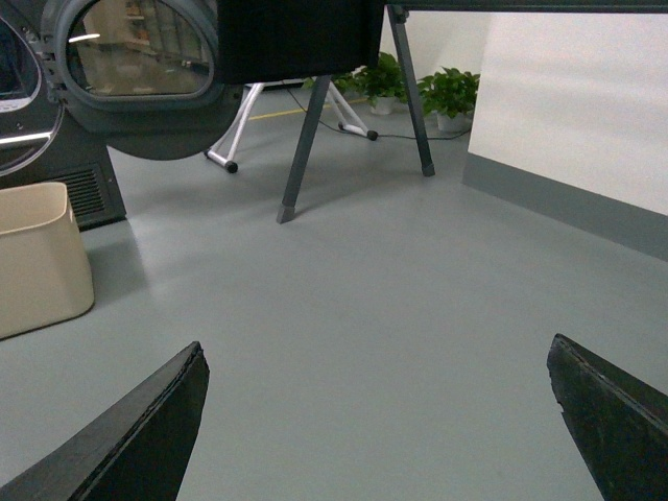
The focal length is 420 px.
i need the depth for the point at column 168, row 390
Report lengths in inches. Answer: 3.2 inches.
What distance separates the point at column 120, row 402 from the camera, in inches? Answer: 3.0 inches.
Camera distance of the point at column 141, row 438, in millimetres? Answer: 71 millimetres.
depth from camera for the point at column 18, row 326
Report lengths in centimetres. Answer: 87.2 centimetres.
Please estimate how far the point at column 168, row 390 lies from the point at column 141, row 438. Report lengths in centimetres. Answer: 1.0 centimetres.
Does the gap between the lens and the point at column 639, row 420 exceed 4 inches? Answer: No.
